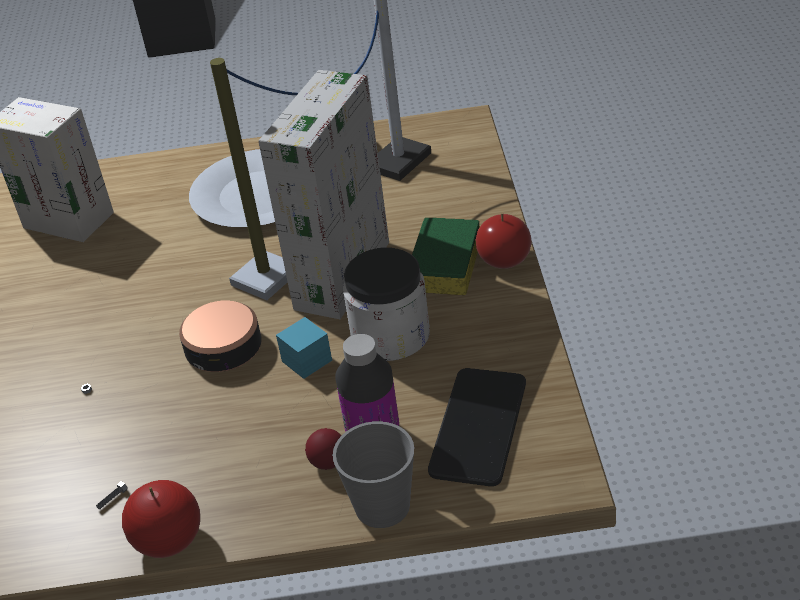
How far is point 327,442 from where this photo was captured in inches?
43.85

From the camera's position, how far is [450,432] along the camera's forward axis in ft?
3.766

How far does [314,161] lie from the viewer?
1171 millimetres

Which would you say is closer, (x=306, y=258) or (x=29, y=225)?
(x=306, y=258)

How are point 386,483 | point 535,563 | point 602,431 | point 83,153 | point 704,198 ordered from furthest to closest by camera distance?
point 704,198, point 602,431, point 535,563, point 83,153, point 386,483

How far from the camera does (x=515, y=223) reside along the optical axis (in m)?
1.315

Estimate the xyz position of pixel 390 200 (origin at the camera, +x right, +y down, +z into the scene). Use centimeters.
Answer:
(-1.2, -12.4, 146.7)

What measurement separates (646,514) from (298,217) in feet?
3.277

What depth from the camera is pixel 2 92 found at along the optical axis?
3.286m

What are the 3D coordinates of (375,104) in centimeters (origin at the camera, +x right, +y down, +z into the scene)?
(-6.3, -50.6, 304.0)

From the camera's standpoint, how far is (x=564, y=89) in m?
3.005

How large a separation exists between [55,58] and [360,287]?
8.240 feet

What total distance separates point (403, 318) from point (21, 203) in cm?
56.1

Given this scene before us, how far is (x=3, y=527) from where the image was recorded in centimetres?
112.3

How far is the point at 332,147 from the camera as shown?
1.205 meters

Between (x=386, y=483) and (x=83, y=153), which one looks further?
(x=83, y=153)

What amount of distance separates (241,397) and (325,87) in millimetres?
338
